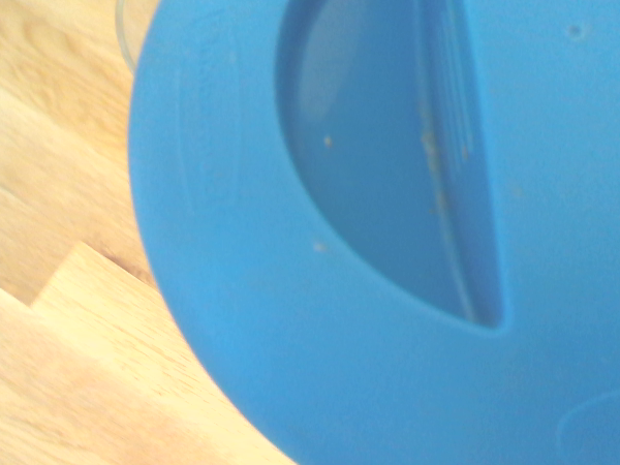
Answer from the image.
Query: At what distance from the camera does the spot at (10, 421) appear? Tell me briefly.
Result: 38.3 centimeters from the camera.
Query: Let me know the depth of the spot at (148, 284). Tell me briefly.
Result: I'd estimate 38.5 centimeters.
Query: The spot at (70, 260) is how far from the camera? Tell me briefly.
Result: Its depth is about 38.2 centimeters.
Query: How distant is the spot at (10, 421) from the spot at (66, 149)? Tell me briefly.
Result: Around 16.7 centimeters, point to point.
